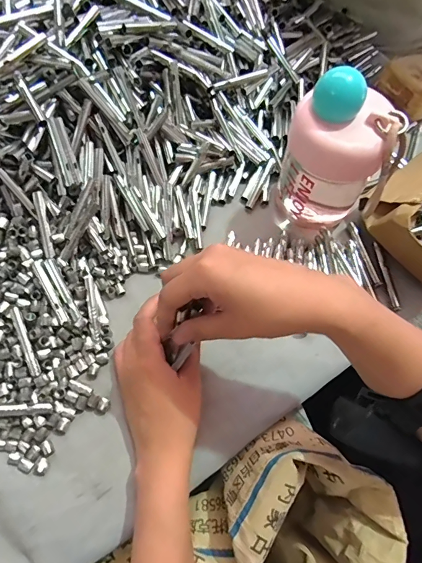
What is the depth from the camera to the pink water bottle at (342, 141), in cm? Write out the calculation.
Edges: (360, 72), (280, 226)
Physical size across the view ≈ 16.9 cm
Size in pixels = √((360 − 280)² + (226 − 72)²) = 174 px
Focal length ≈ 390 px
Distance from the camera = focal length × physical size ÷ size in pixels = 390 × 16.9 ÷ 174 = 37.9 cm
